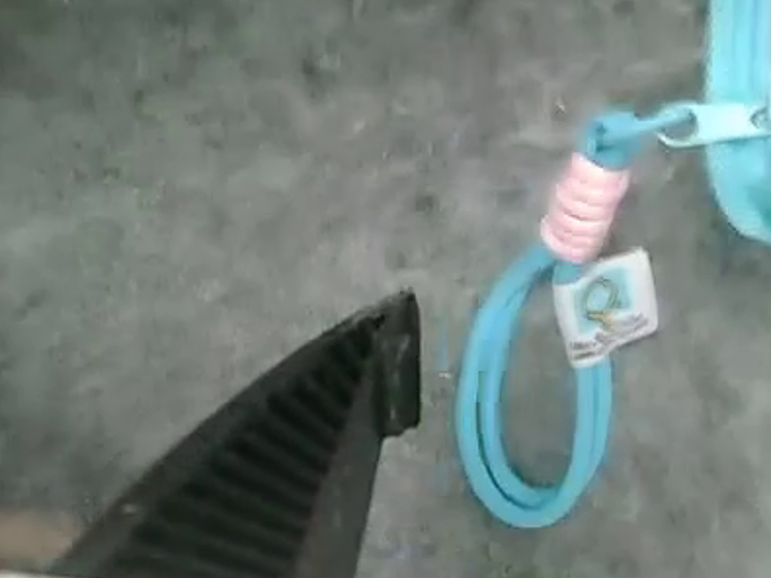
Question: What's the 3D distance the small tag at x=608, y=301 to the slider at x=723, y=122? Roughly is fine. Write numbers in words.
Answer: sixty-eight millimetres

Question: which one is more distant the slider or the small tag
Answer: the small tag

Question: distance camera the pink bead
Roughly is fine. Write numbers in words.
Answer: two hundred thirty-three millimetres

Question: Width across the small tag, please. Roughly is fine. Write numbers in words.
Answer: thirty-one millimetres

